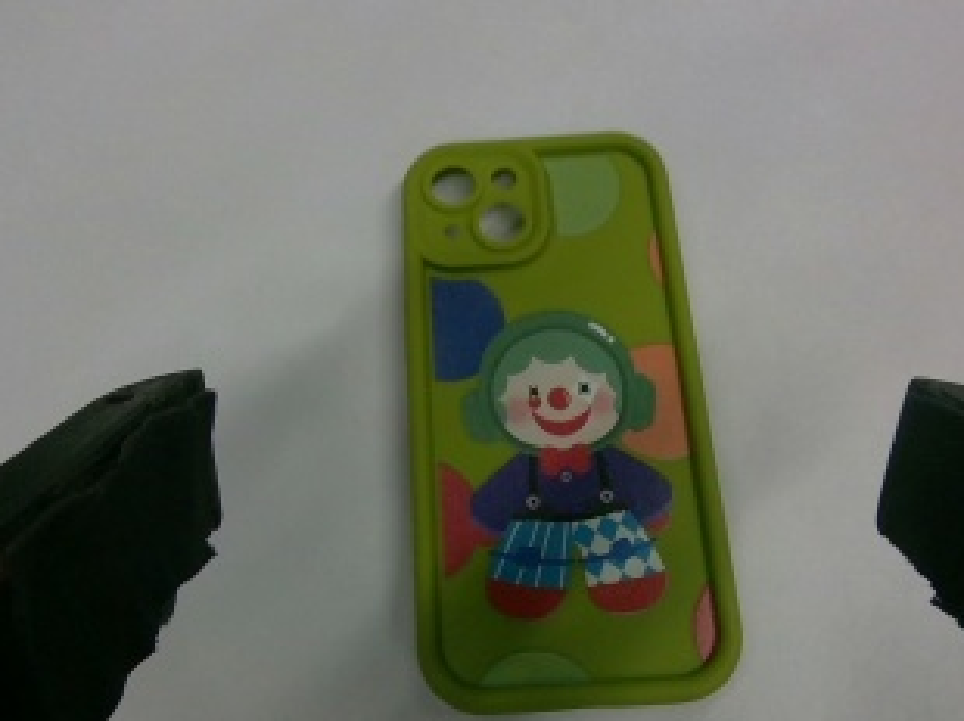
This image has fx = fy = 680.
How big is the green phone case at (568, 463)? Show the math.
Physical size: about 14.9 cm
Edge pixels: (551, 137), (582, 704)
Apparent size = sqrt((582 - 551)^2 + (704 - 137)^2) = 568 px
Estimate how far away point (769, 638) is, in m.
0.165
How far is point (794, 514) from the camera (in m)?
0.173
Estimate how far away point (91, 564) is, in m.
0.065
